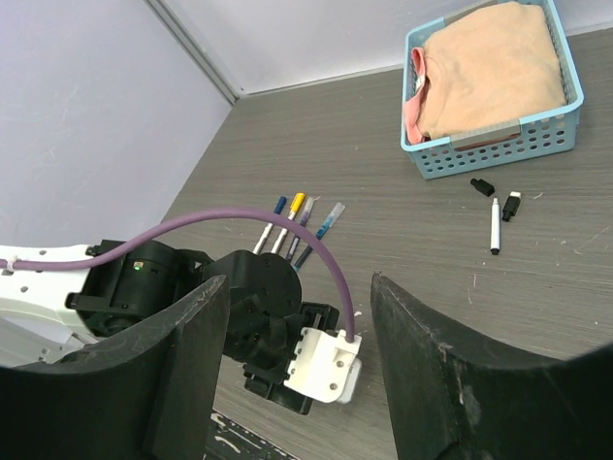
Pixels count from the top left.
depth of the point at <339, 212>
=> 62.9 centimeters
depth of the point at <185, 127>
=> 100.1 centimeters
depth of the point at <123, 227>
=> 89.5 centimeters
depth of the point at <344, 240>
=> 59.3 centimeters
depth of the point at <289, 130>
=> 84.3 centimeters
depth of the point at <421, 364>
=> 8.4 centimeters
